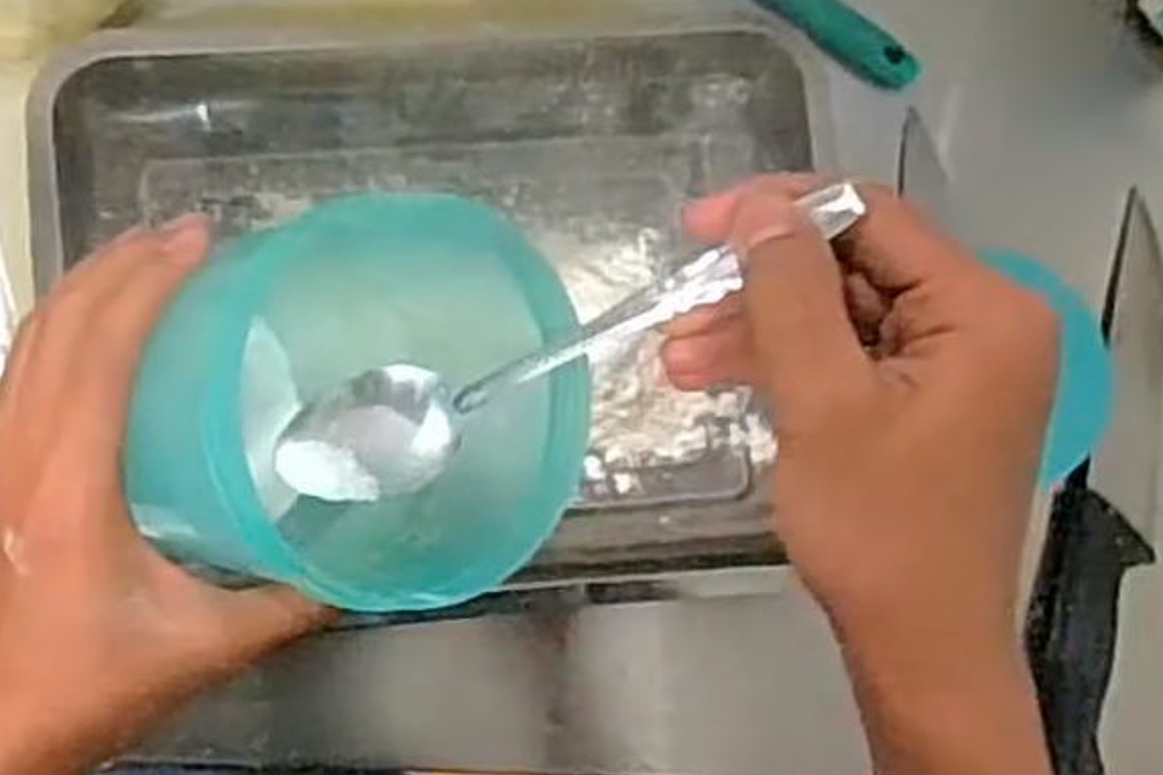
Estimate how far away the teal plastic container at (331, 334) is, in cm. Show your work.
Edge pixels: (128, 405), (591, 405)
Actual span: about 14.0 cm
Apparent span = 591 - 128 = 463 px
Focal length: about 1380 px
Depth = focal length * actual span / apparent span = 1380 * 14.0 / 463 = 41.7 cm
